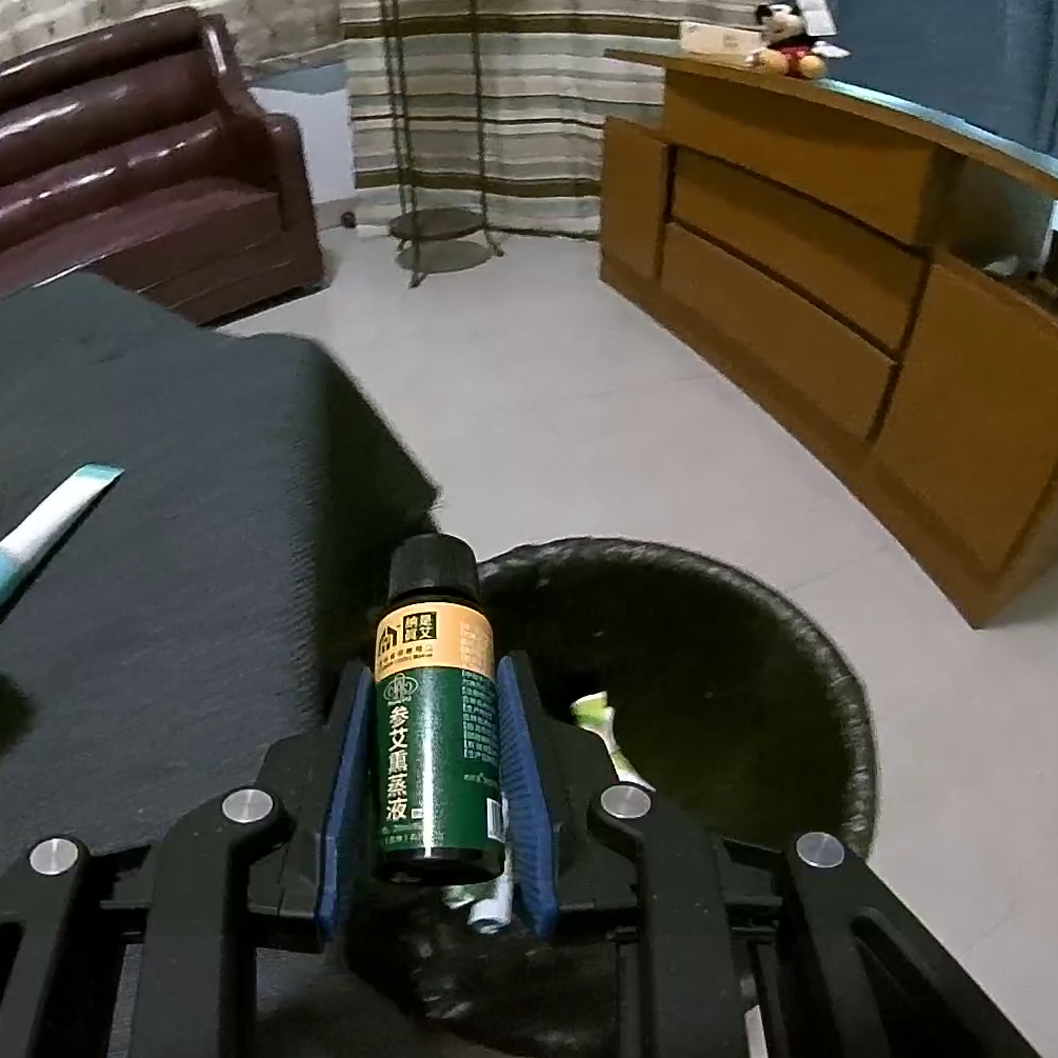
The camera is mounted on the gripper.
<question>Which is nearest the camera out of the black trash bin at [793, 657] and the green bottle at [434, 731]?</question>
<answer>The green bottle.</answer>
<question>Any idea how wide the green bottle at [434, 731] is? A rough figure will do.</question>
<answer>Around 2 cm.</answer>
